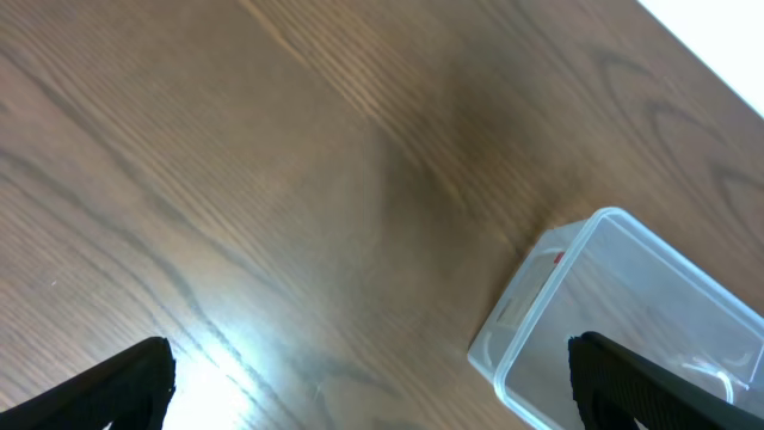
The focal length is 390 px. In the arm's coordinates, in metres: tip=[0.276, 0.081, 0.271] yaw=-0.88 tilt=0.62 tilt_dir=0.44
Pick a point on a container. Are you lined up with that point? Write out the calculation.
Container: pixel (603, 281)
Where the gripper would land if lowered straight down: (332, 293)
Error right in the image ≈ 0.290 m
Error up in the image ≈ 0.012 m
Image right, in the arm's axes = (cos(yaw), sin(yaw)) = (cos(-0.88), sin(-0.88)) = (0.637, -0.771)
Image up, in the arm's axes = (-sin(yaw), cos(yaw)) = (0.771, 0.637)
Move = error right × image right + error up × image up = 0.290 × (0.637, -0.771) + 0.012 × (0.771, 0.637) = (0.194, -0.216) m
Goal = tip + move = (0.276, 0.081) + (0.194, -0.216) = (0.470, -0.135) m
Length of the move = √(0.194² + (-0.216)²) = 0.290 m
Lined up (within 0.02 m)? 0.290 ≥ 0.02, so no
